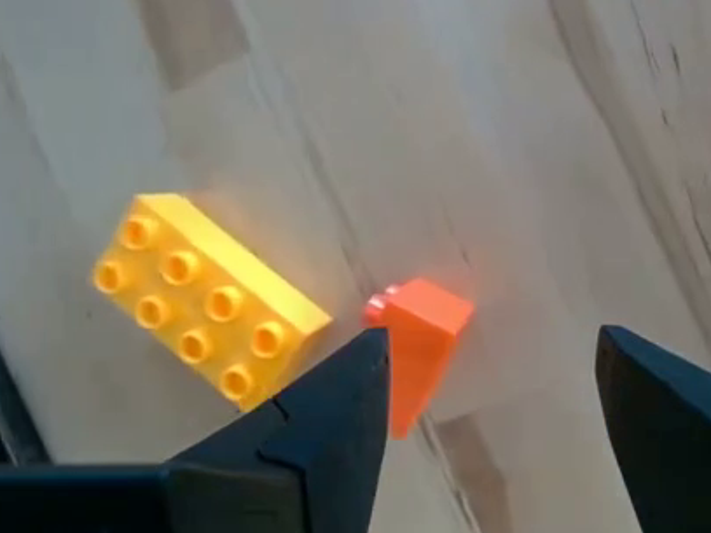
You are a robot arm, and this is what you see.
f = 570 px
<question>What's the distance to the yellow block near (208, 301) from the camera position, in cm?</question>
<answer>Roughly 16.6 centimetres</answer>
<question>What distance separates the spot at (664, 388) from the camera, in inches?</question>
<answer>Roughly 2.9 inches</answer>
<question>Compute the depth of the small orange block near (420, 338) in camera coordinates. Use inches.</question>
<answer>Roughly 5.5 inches</answer>
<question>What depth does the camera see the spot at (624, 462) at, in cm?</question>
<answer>Roughly 8.8 centimetres</answer>
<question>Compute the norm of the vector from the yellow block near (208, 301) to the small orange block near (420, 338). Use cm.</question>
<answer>Roughly 6.3 centimetres</answer>
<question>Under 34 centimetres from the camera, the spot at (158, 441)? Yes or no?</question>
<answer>Yes</answer>
